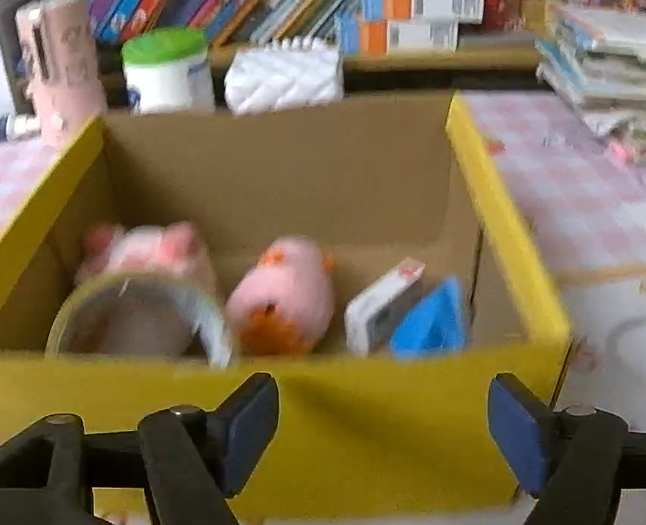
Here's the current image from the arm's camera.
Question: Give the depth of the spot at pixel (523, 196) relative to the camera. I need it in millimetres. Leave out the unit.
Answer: 457

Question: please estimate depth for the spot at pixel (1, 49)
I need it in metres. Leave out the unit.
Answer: 0.589

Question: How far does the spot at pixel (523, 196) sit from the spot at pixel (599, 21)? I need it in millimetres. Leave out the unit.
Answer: 226

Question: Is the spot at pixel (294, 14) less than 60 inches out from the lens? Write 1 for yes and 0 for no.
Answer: 1

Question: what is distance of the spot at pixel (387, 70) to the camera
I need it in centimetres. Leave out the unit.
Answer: 66.8

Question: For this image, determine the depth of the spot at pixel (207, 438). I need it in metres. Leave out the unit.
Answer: 0.101

